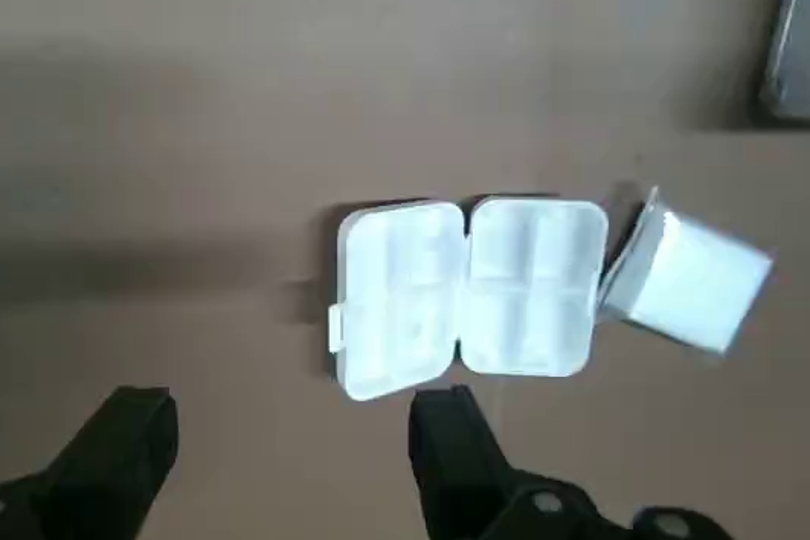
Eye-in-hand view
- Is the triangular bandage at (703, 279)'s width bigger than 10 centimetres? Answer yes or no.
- no
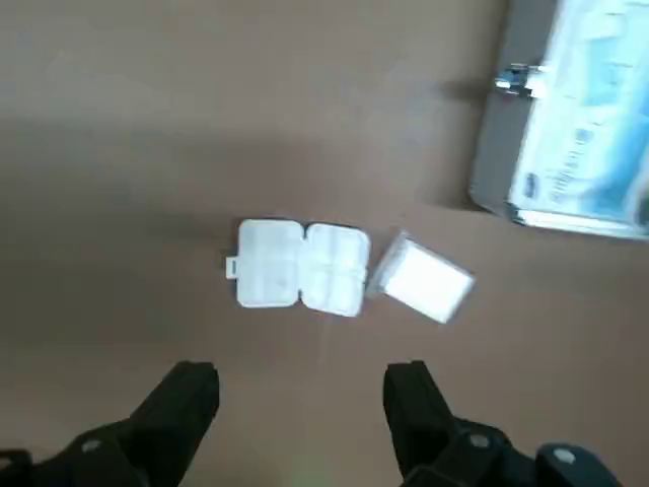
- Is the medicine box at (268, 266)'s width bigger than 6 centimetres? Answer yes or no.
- yes
